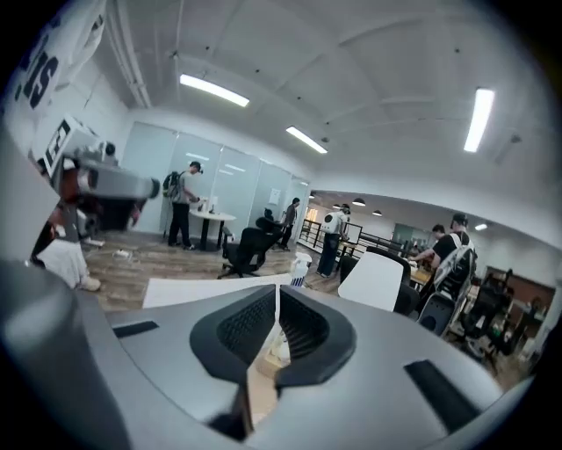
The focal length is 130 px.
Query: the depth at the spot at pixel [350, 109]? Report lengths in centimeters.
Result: 217.9
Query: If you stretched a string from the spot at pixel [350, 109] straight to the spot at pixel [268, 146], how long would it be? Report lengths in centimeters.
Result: 228.6
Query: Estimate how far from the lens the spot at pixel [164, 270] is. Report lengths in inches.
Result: 57.5
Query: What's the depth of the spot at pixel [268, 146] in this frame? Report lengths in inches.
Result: 135.5
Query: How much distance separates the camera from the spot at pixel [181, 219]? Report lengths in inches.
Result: 83.0
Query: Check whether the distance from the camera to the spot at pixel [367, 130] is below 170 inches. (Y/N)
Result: Y.
